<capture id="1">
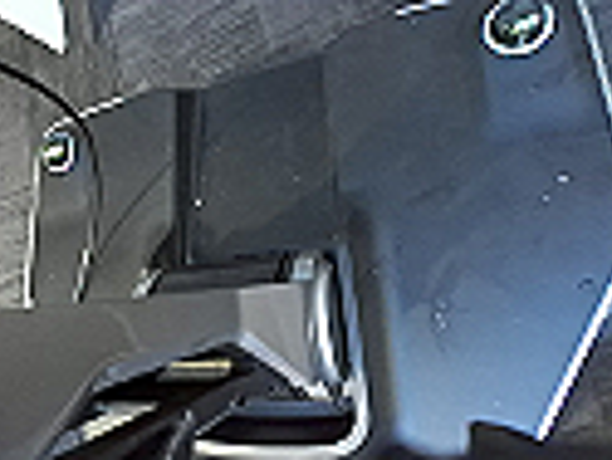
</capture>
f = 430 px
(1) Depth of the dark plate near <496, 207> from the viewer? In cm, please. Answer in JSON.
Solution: {"answer_cm": 38.5}
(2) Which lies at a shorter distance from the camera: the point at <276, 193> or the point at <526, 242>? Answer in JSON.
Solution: {"answer": "point at <526, 242>"}
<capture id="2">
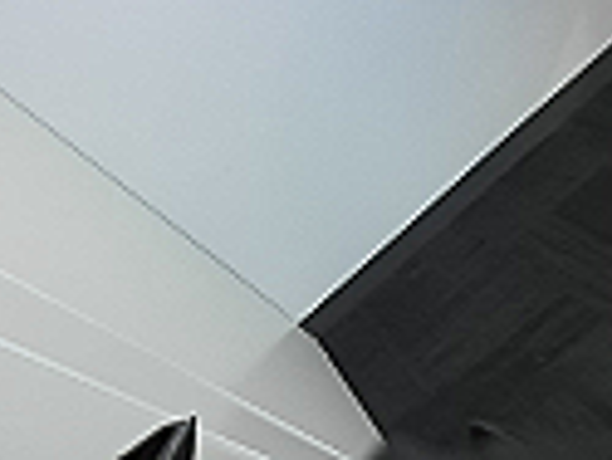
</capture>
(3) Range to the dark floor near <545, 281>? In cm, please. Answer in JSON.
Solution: {"answer_cm": 107.2}
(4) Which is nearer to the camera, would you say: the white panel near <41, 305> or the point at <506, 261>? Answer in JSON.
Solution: {"answer": "white panel near <41, 305>"}
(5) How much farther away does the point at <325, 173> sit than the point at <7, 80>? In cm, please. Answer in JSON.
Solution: {"answer_cm": 34.6}
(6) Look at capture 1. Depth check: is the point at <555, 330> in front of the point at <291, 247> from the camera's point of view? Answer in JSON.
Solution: {"answer": true}
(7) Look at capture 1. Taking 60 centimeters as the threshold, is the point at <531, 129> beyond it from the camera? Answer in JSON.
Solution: {"answer": false}
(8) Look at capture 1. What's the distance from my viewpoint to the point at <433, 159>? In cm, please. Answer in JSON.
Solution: {"answer_cm": 41.0}
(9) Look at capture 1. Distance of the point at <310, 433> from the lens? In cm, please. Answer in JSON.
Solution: {"answer_cm": 39.0}
